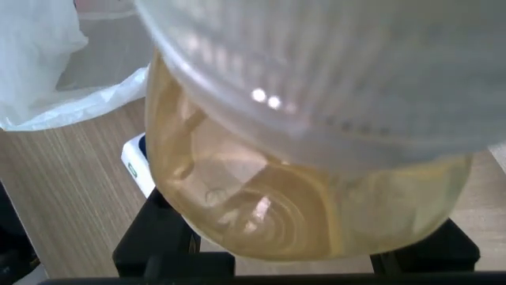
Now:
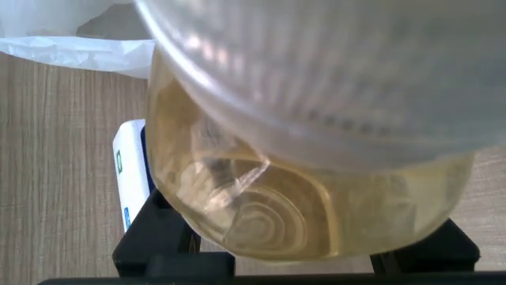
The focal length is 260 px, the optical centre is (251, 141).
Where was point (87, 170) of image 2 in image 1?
[113, 183]
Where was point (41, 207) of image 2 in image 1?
[96, 216]
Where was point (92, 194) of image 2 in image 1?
[123, 197]
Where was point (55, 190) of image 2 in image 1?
[99, 203]
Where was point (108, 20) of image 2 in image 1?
[74, 69]
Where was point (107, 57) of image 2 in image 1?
[95, 108]
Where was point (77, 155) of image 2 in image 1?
[102, 176]
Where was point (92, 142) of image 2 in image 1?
[106, 163]
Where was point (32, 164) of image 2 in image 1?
[76, 192]
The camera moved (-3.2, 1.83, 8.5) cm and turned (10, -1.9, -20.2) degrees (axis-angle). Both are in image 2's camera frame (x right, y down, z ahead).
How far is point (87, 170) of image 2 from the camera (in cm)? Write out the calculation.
In image 1: (113, 183)
Lens distortion: small
With the camera's turn undone = (113, 183) rotated by (-10, 1.9, 20.2) degrees = (106, 179)
Parallax in x = 106 - 87 = 19 px
Pixels from centre = 106 - 251 = -145 px
Depth = (focal length * move right - pixels from centre * move ahead) / parallax = (260 * (-3.2) - (-145) * 8.5) / 19 = (-832 - (-1232.5)) / 19 = 400.5 / 19 = 21.1 cm
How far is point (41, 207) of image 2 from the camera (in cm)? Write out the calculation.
In image 1: (96, 216)
Lens distortion: small
With the camera's turn undone = (96, 216) rotated by (-10, 1.9, 20.2) degrees = (76, 205)
Parallax in x = 76 - 41 = 35 px
Pixels from centre = 76 - 251 = -175 px
Depth = (focal length * move right - pixels from centre * move ahead) / parallax = (260 * (-3.2) - (-175) * 8.5) / 35 = (-832 - (-1487.5)) / 35 = 655.5 / 35 = 18.7 cm
